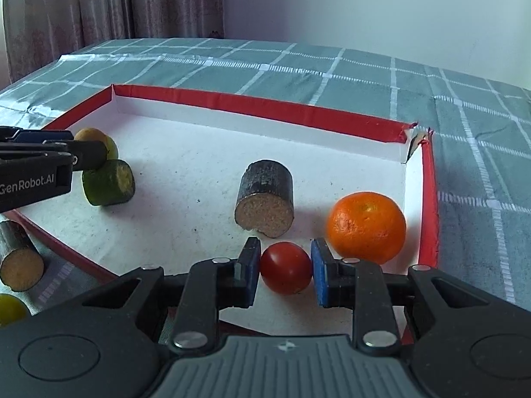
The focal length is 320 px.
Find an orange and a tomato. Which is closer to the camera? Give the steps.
Orange: at (366, 227), depth ≈ 16.4 cm
Tomato: at (286, 267), depth ≈ 12.6 cm
Compare the depths: 12.6 < 16.4
Answer: tomato
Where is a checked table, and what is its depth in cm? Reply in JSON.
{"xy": [505, 209], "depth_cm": 21.6}
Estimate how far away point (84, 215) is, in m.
0.200
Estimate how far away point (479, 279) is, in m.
0.166
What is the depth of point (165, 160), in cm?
25.7
